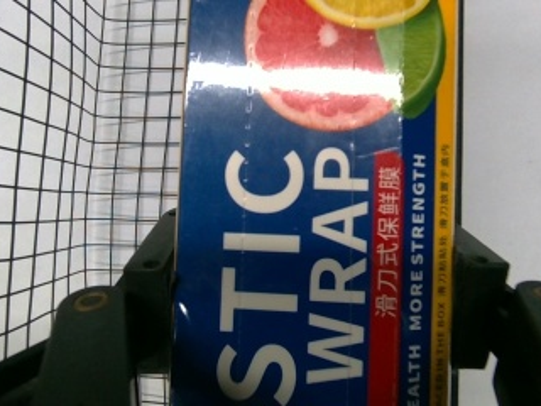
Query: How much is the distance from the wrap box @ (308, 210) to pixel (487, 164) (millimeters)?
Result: Around 141 millimeters.
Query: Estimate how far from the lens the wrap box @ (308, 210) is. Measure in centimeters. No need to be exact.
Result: It's 6 centimeters away.
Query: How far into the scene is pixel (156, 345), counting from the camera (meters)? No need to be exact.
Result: I'd say 0.06 meters.
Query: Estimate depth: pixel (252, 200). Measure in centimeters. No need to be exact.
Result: It's 6 centimeters away.
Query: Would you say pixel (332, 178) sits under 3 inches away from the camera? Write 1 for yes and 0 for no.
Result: 1
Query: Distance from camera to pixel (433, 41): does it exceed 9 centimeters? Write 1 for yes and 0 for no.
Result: 0
